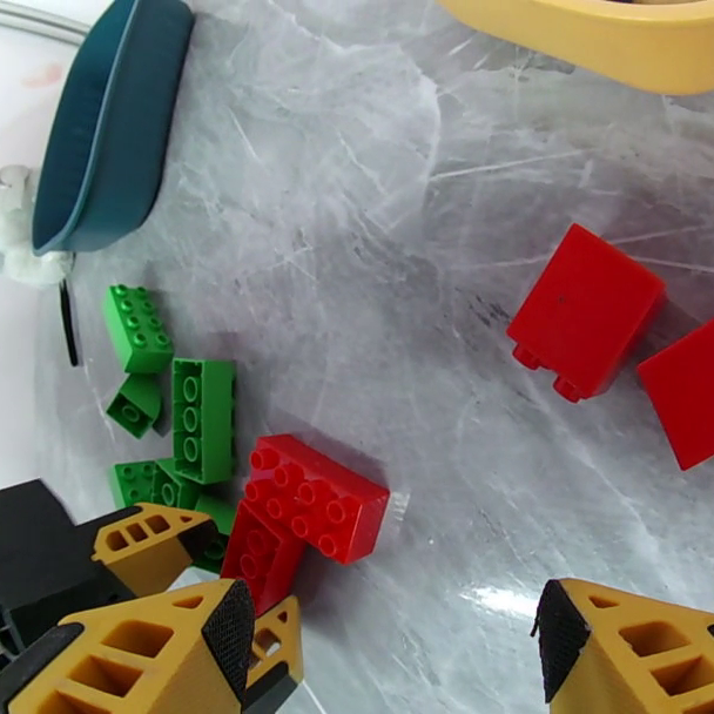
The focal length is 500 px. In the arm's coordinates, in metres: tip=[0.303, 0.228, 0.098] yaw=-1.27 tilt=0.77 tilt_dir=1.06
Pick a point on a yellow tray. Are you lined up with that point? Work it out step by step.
Yellow tray: pixel (657, 46)
Going straight down, the gripper lands at: (539, 509)
Offset right in the picture ~ 0.059 m
Offset up in the picture ~ 0.133 m
Picture right, in the arm's axes = (cos(yaw), sin(yaw)) = (cos(-1.27), sin(-1.27)) = (0.296, -0.955)
Picture up, in the arm's axes = (-sin(yaw), cos(yaw)) = (0.955, 0.296)
Move = offset right * picture right + offset up * picture up = 0.059 * (0.296, -0.955) + 0.133 * (0.955, 0.296) = (0.144, -0.017) m
Target = tip + move = (0.303, 0.228) + (0.144, -0.017) = (0.447, 0.211) m
Distance to move = sqrt(0.144**2 + (-0.017)**2) = 0.145 m
Lined up (within 0.02 m)? 0.145 >= 0.02, so no
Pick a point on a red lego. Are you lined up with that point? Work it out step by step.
Red lego: pixel (594, 301)
Going straight down, the gripper lands at: (539, 509)
Offset right in the picture ~ 0.027 m
Offset up in the picture ~ 0.066 m
Picture right, in the arm's axes = (cos(yaw), sin(yaw)) = (cos(-1.27), sin(-1.27)) = (0.296, -0.955)
Picture up, in the arm's axes = (-sin(yaw), cos(yaw)) = (0.955, 0.296)
Move = offset right * picture right + offset up * picture up = 0.027 * (0.296, -0.955) + 0.066 * (0.955, 0.296) = (0.071, -0.006) m
Target = tip + move = (0.303, 0.228) + (0.071, -0.006) = (0.374, 0.222) m
Distance to move = sqrt(0.071**2 + (-0.006)**2) = 0.071 m
Lined up (within 0.02 m)? 0.071 >= 0.02, so no
